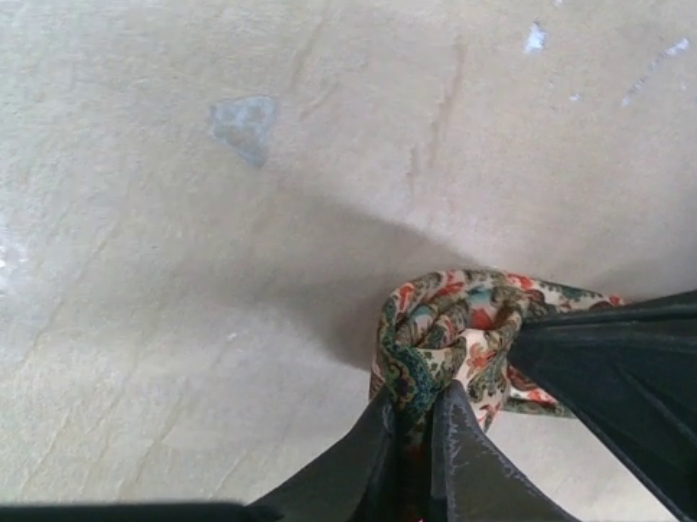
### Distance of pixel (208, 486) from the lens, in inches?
8 inches

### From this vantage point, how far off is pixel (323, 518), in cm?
7 centimeters

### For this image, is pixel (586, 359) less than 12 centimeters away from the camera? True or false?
False

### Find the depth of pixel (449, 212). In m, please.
0.19 meters

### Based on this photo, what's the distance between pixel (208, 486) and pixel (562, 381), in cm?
11 centimeters

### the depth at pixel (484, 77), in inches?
7 inches

